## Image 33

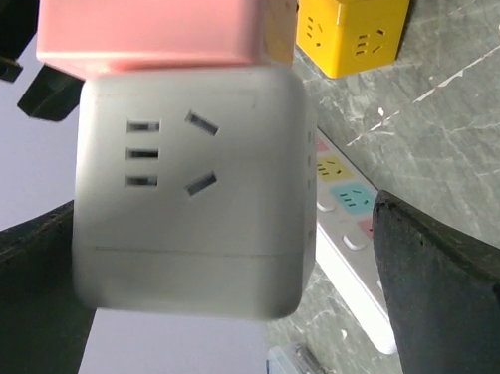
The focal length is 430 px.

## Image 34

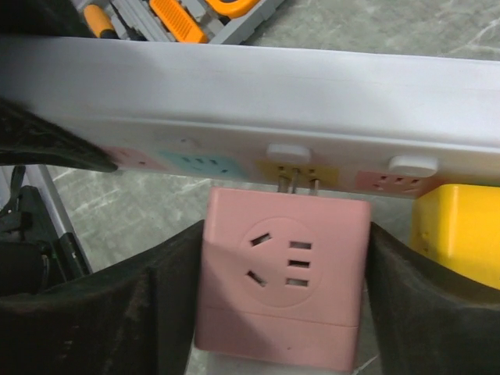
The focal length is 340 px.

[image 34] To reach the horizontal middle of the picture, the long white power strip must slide left.
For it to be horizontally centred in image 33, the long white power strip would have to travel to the left.
